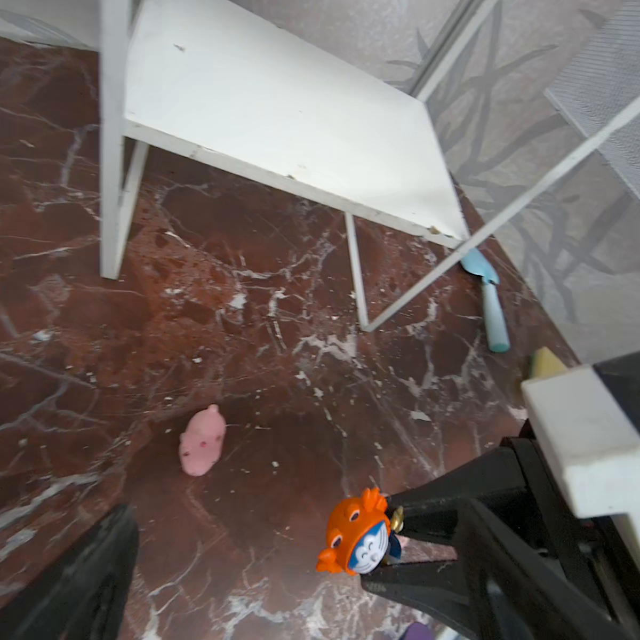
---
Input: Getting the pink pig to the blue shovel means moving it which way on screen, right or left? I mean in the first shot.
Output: Right.
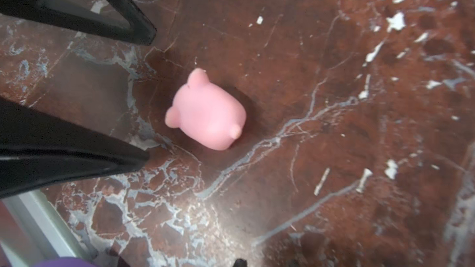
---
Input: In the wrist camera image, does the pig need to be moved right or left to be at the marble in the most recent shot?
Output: Right.
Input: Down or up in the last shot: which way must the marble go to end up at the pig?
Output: Down.
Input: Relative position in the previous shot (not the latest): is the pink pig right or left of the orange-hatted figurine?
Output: Left.
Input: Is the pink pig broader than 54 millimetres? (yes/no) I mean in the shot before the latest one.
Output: No.
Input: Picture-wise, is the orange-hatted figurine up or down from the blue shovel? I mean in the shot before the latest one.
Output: Down.
